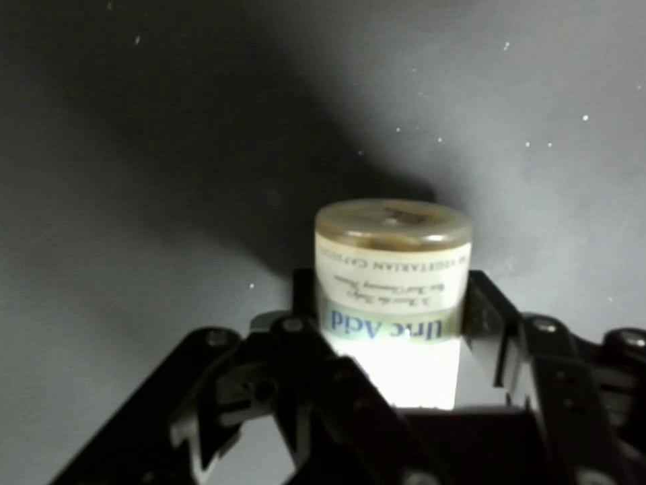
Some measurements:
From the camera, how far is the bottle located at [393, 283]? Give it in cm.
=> around 14.1cm
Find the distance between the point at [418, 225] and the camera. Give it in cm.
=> around 14.8cm
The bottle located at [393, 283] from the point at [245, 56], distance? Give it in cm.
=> around 9.2cm
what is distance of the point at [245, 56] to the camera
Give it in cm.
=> around 16.7cm
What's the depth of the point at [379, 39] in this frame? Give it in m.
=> around 0.170m
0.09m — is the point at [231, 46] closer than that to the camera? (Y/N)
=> N
